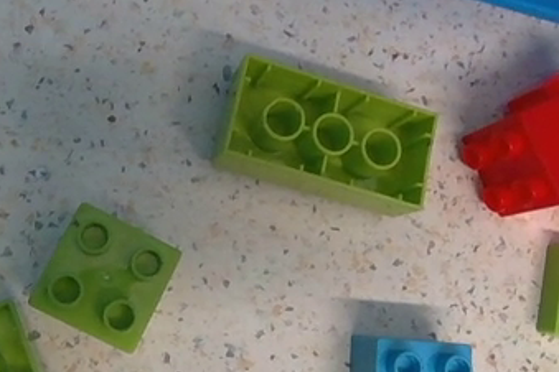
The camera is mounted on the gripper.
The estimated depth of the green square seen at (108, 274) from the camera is 0.17 metres.
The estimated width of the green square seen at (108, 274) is 0.03 metres.
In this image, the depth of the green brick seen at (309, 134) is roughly 0.19 metres.
